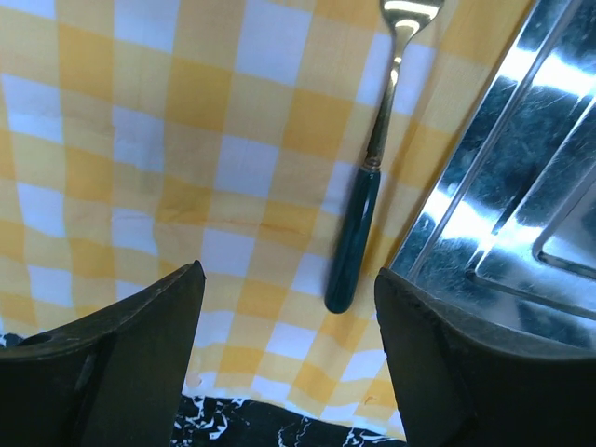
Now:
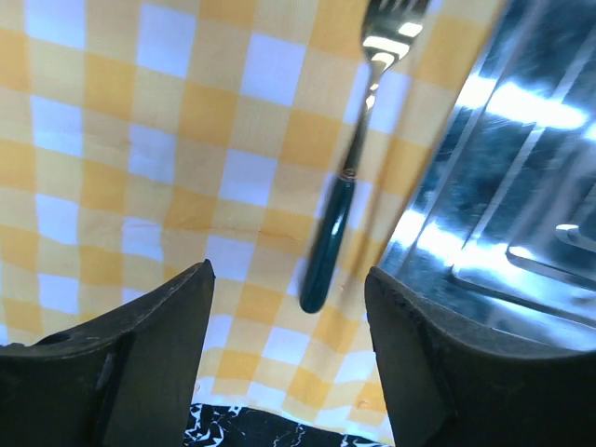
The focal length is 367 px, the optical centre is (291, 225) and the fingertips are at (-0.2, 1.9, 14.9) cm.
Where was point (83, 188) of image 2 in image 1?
[67, 177]
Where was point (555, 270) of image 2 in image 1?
[586, 269]
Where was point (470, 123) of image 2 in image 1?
[509, 104]
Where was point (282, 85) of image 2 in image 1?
[284, 59]
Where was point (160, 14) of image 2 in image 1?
out of view
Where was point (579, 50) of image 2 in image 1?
out of view
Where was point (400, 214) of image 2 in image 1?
[419, 208]
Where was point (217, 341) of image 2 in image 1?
[218, 336]
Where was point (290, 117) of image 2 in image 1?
[293, 98]
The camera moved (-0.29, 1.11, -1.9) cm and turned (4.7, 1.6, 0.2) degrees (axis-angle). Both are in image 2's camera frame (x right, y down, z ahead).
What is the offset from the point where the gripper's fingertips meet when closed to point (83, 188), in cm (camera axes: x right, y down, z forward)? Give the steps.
Same point in image 1: (67, 177)
Lens distortion: small
Corrected for the turn = (67, 177) rotated by (-4.7, -1.6, -0.2) degrees = (54, 208)
Disparity in x = 54 - 83 = -29 px
Pixels from centre = 54 - 291 = -237 px
Depth = (focal length · move right - pixels from centre · move ahead) / disparity = (367 · (-0.29) - (-237) · (-1.9)) / (-29) = (-106.43 - 450.3) / (-29) = -556.73 / (-29) = 19.2 cm
Right of the camera = (x - centre x) · depth / focal length = (83 - 291) · 19.2 / 367 = -10.9 cm
Down from the camera = (y - centre y) · depth / focal length = (188 - 225) · 19.2 / 367 = -1.9 cm
From the fingertips = (right, down, depth) - fingertips = (-10.9, -1.9, 19.2) - (-0.2, 1.9, 14.9) = (-10.7, -3.8, 4.3) cm
Between the fingers? no
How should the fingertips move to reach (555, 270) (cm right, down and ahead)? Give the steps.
Same point in image 1: (586, 269)
Lens distortion: small
Corrected for the turn = (586, 269) rotated by (-4.7, -1.6, -0.2) degrees = (573, 298)
Disparity in y = 298 - 270 = 28 px
Pixels from centre = 298 - 225 = 73 px
Depth = (focal length · move down - pixels from centre · move ahead) / disparity = (367 · 1.11 - 73 · (-1.9)) / 28 = (407.37 - (-138.7)) / 28 = 546.07 / 28 = 19.5 cm
Right of the camera ≈ 14.3 cm
Down from the camera ≈ 2.4 cm
From the fingertips = (right, down, depth) - fingertips = (14.3, 2.4, 19.5) - (-0.2, 1.9, 14.9) = (14.5, 0.5, 4.6) cm
Between the fingers? no
